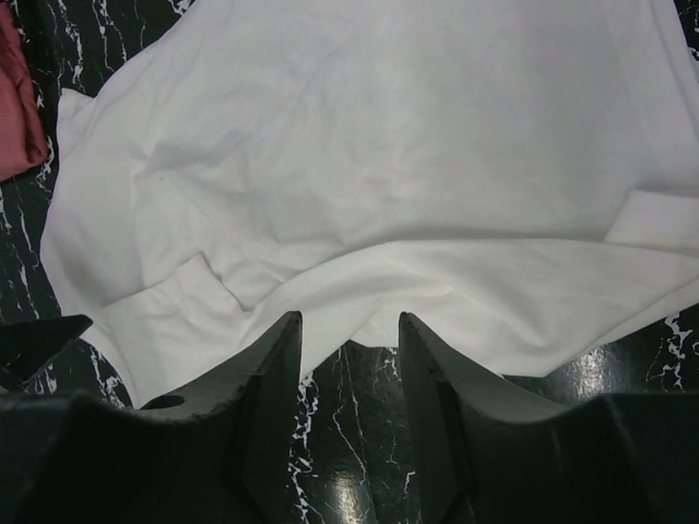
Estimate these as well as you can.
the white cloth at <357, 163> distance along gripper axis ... 189 mm
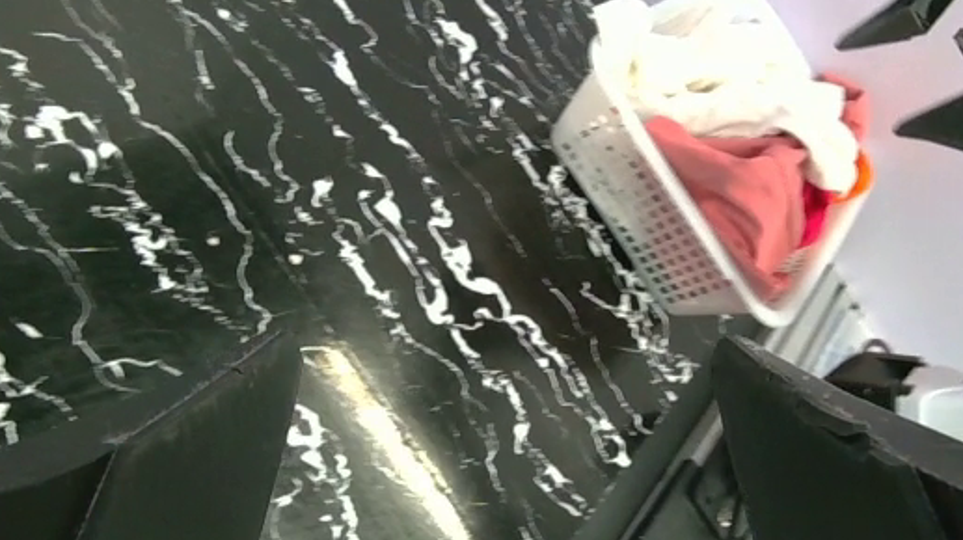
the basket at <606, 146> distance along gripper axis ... 355 mm
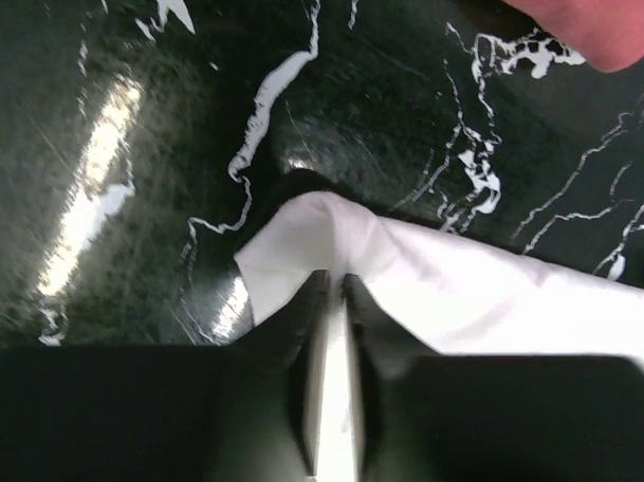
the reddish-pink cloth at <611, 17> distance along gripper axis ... 51 mm
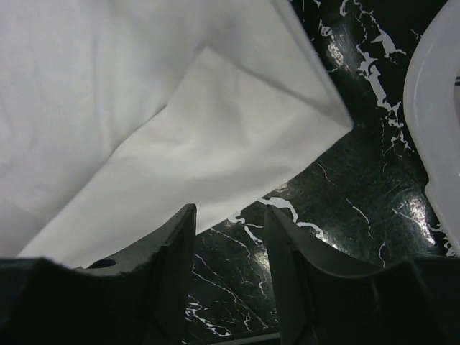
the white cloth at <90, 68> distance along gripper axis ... 131 mm
